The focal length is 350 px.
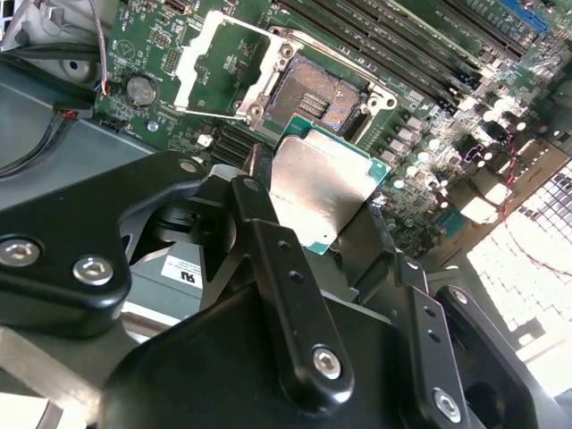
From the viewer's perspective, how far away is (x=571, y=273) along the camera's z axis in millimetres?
209

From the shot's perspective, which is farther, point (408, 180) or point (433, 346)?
point (408, 180)

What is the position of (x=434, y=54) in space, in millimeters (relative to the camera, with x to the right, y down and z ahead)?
(99, -104, 232)

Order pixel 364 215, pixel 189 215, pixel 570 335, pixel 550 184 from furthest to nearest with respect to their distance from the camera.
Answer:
1. pixel 550 184
2. pixel 570 335
3. pixel 364 215
4. pixel 189 215

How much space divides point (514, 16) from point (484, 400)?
235 mm

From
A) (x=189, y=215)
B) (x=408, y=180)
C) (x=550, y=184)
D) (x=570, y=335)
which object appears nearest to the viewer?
(x=189, y=215)

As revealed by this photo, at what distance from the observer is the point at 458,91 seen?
0.777ft

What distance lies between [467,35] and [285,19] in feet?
0.39

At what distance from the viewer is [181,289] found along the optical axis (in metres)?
0.20

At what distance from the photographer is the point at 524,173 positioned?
10.34 inches

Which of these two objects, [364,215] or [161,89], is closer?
[364,215]

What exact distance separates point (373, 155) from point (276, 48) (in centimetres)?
11.0

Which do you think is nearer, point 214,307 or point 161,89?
point 214,307

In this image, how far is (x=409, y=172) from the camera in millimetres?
276

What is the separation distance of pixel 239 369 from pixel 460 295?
0.276ft

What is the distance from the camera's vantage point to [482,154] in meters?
0.27

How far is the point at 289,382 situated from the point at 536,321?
219 mm

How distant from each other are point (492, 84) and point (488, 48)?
26 millimetres

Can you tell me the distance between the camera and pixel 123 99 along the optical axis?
0.26 metres

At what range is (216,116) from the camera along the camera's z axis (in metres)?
0.26

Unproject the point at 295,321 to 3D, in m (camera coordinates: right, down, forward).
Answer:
(0.002, 0.020, 0.066)

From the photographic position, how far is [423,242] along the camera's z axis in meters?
0.32

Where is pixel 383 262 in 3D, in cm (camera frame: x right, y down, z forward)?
(3.5, 1.8, 12.6)
